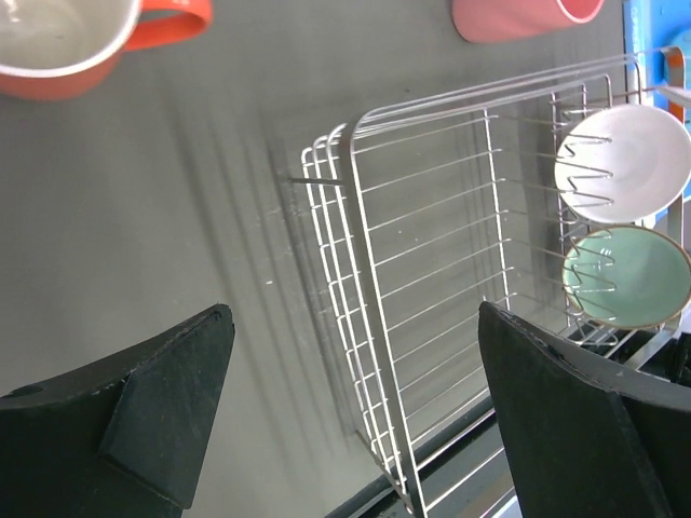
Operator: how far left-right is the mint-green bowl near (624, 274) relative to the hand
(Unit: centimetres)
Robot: Right by 28.7 centimetres
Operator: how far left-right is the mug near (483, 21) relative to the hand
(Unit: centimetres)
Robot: Right by 10.9 centimetres
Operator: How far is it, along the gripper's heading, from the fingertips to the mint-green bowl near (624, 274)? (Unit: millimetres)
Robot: 195 millimetres
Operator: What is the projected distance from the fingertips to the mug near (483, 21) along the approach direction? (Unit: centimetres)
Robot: 30.6 centimetres
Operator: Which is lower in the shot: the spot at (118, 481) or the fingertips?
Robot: The spot at (118, 481)
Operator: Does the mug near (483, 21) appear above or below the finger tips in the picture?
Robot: Above
